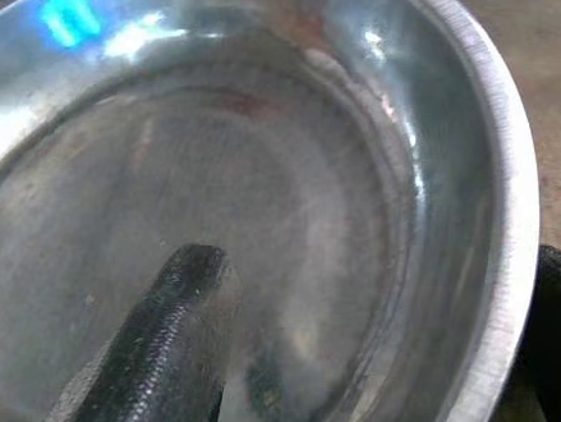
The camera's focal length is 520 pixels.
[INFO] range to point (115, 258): 146mm
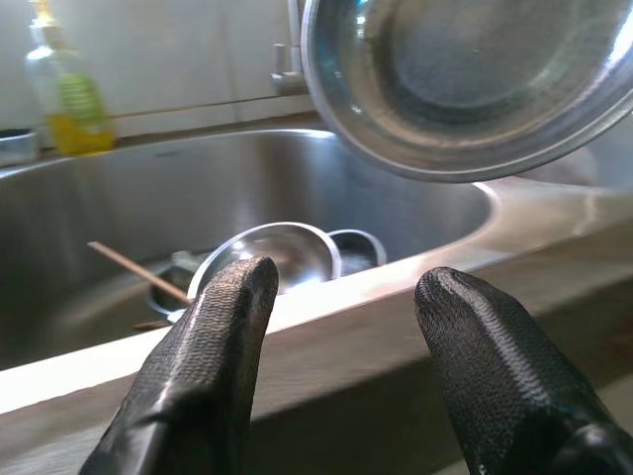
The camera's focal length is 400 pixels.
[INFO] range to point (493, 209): 262mm
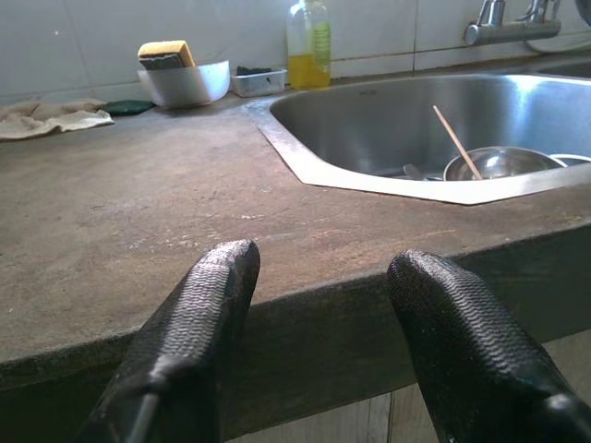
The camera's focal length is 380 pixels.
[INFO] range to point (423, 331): 83mm
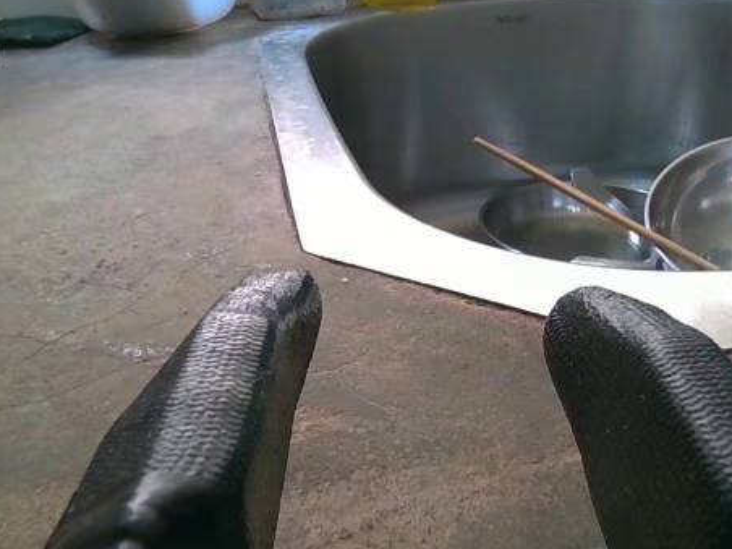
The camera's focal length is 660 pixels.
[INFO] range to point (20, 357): 158mm
